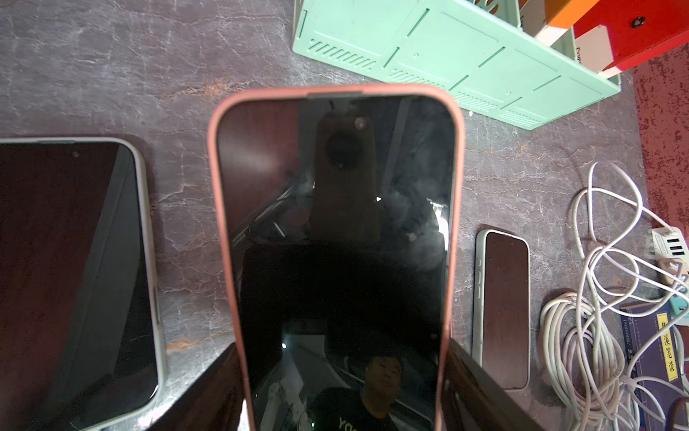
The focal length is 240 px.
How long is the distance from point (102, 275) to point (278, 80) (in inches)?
6.79

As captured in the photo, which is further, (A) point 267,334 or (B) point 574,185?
(B) point 574,185

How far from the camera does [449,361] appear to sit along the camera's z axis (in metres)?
0.082

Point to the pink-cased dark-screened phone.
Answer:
[336,224]

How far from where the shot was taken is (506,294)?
0.256 m

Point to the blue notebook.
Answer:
[642,328]

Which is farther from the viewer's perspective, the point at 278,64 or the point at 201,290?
the point at 278,64

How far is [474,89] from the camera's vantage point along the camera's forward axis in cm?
25.1

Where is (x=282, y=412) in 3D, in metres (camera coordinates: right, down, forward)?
(-0.021, 0.066, 0.086)

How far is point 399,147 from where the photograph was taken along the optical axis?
2.81 inches

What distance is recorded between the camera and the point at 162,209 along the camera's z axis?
0.522 ft

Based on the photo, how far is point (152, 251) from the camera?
14.8 cm

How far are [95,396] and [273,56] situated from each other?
9.40 inches

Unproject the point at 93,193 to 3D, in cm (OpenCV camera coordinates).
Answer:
(-14.3, -1.1, 13.8)

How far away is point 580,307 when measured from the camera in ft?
0.918

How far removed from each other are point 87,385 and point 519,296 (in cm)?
35.5

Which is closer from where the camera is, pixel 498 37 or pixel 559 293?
pixel 498 37

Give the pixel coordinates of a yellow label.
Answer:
(667, 347)

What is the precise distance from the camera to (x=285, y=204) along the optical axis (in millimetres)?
75

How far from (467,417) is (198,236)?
0.170 metres
